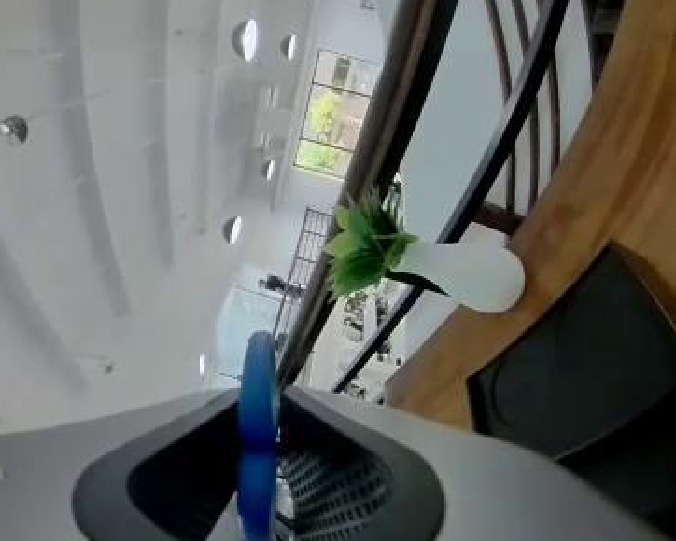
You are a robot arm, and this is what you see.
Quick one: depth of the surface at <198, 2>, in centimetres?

309.0 cm

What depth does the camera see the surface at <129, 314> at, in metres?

4.529 m

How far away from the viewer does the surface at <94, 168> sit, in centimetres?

265.0 cm

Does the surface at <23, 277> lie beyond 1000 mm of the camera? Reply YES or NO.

YES

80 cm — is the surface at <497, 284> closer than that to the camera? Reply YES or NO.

YES

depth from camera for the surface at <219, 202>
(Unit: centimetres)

663.6 cm

